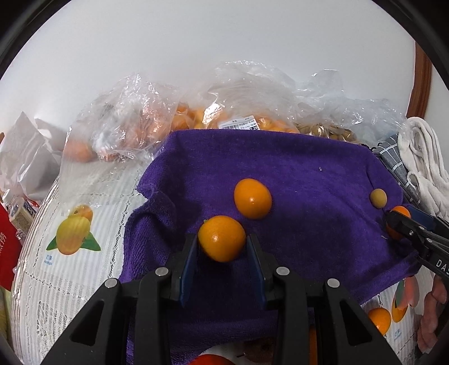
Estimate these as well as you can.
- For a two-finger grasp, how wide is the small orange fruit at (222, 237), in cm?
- About 3.1 cm.
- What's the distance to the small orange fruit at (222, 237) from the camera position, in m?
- About 0.107 m.
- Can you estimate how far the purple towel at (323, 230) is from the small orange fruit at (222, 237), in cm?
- About 10.7 cm.
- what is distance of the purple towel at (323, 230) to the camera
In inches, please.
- About 5.7 in.
